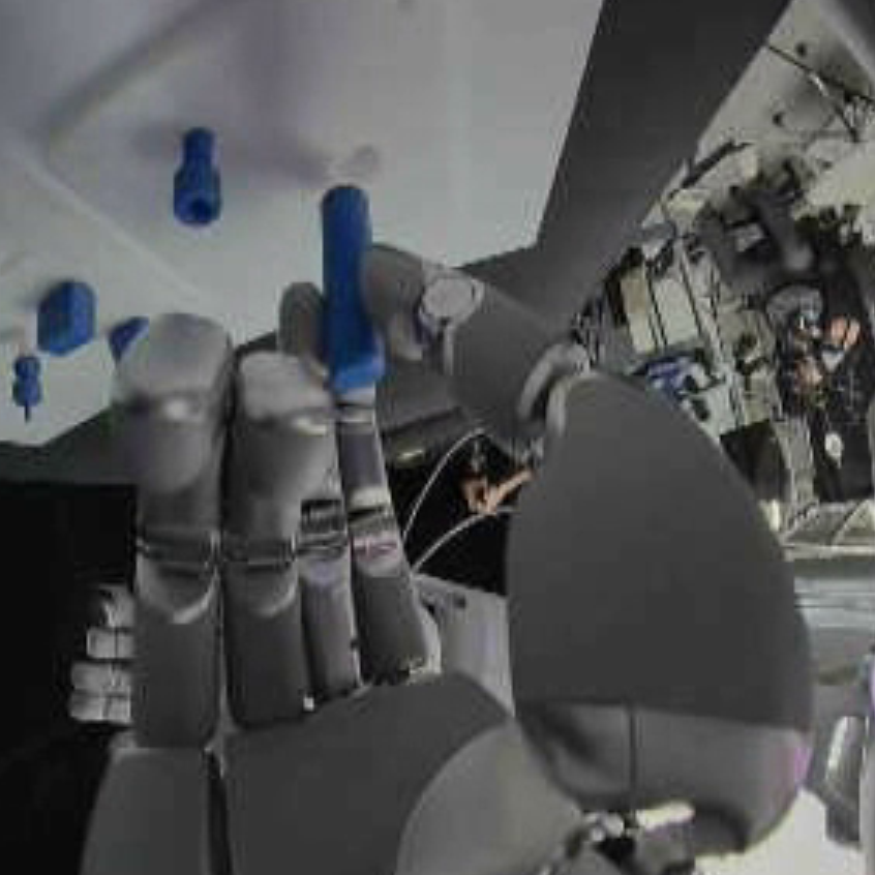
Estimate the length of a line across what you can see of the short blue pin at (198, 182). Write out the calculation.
Real size ~ 2.3 cm
Opposite edges: (198, 128), (198, 228)
Apparent size = 228 - 128 = 100 px
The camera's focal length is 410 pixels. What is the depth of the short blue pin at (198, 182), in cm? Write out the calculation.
Distance = focal length * real size / apparent size = 410 * 2.3 / 100 = 9.4 cm
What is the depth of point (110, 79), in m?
0.067
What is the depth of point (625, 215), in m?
0.222
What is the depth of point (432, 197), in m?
0.161
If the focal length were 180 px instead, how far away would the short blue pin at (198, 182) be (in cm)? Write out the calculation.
Distance = focal length * real size / apparent size = 180 * 2.3 / 100 = 4.1 cm
